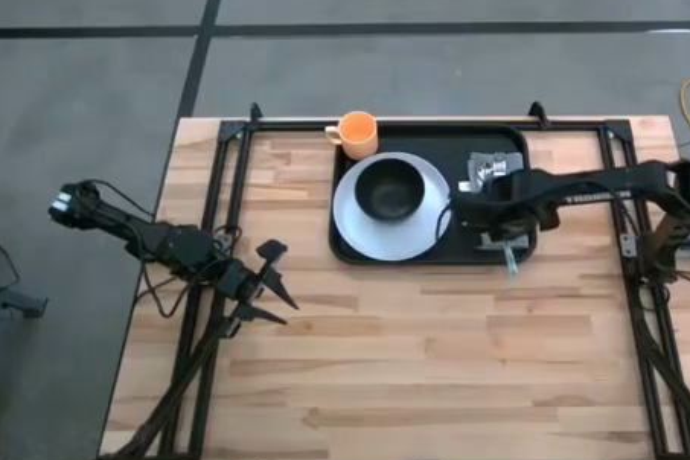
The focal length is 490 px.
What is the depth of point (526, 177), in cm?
73.8
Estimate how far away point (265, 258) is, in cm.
83.6
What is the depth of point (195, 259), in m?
0.764
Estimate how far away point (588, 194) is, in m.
0.694
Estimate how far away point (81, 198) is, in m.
0.855
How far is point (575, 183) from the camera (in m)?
0.709
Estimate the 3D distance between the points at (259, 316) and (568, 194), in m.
0.546
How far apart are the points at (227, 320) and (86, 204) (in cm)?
33.3
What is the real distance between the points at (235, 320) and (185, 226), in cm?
18.9
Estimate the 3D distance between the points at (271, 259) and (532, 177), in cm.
45.7
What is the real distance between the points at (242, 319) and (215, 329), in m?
0.047
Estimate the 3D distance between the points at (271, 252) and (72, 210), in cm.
36.0
